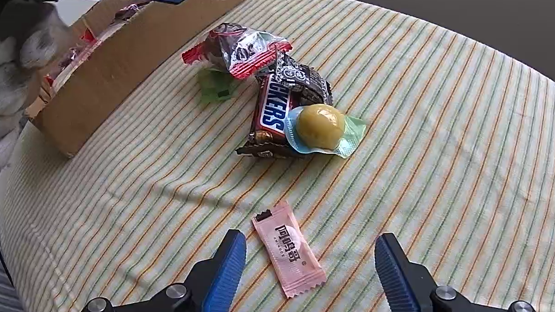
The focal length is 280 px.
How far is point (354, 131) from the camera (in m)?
0.165
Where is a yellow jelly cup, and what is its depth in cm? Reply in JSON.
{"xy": [319, 126], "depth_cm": 14.3}
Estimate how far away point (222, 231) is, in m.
0.144
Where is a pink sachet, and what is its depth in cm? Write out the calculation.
Pixel: (289, 253)
Edges: (270, 260), (306, 240)
Apparent size = sqrt((306 - 270)^2 + (260 - 240)^2) = 41 px
Real size: about 2.0 cm
Distance from the camera = focal length * real size / apparent size = 280 * 2.0 / 41 = 13.7 cm
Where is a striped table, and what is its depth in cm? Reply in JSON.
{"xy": [488, 150], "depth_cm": 14.8}
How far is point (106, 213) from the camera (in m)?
0.156
